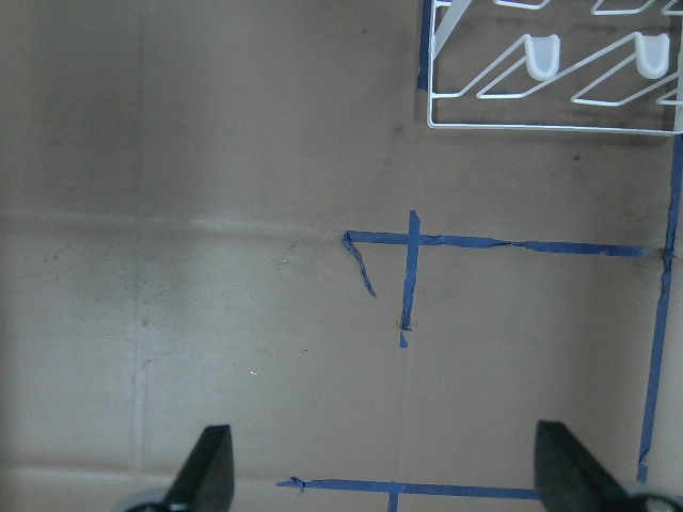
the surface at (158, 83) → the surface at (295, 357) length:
28.0cm
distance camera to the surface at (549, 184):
45.7cm
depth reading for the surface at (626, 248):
46.3cm
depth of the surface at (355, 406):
47.4cm
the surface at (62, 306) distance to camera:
46.3cm
